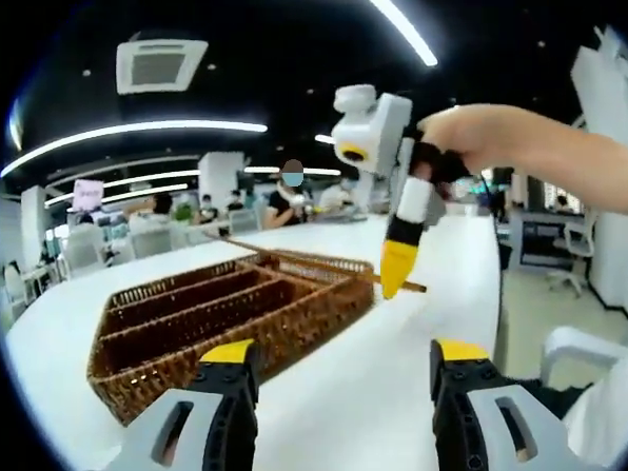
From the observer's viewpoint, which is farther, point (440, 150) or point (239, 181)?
point (239, 181)

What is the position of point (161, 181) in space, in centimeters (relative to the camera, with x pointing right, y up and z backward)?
(-329.6, 118.9, -389.5)

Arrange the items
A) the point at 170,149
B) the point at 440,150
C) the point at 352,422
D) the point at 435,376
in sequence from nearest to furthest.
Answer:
the point at 435,376 < the point at 352,422 < the point at 440,150 < the point at 170,149

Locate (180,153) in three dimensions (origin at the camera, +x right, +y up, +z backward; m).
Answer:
(-2.589, 1.598, -3.540)

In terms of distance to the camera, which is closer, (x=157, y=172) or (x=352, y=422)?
(x=352, y=422)

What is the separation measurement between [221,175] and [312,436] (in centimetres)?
412.4

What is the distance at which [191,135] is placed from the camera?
3.362 metres

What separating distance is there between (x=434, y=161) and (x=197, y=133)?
4.327m

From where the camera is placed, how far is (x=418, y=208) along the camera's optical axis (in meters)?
0.148

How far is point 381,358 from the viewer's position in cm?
17.1

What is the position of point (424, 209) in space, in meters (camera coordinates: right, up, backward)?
(0.079, 0.020, -0.147)

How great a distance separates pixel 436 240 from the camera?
2.063 feet

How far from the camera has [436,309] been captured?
23.9 centimetres

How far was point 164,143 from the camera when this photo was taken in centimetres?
329.5

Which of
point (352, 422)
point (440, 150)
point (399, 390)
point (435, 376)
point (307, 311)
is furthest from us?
point (307, 311)

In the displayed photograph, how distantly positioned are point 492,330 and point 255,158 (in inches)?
184.39

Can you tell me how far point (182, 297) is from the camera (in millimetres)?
263

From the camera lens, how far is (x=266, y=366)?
6.60 inches

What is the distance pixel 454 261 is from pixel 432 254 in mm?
78

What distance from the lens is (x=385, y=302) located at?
0.921ft

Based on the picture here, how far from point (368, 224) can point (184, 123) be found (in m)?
3.243

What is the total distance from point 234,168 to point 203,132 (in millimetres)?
940

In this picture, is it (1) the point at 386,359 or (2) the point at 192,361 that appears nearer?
(2) the point at 192,361
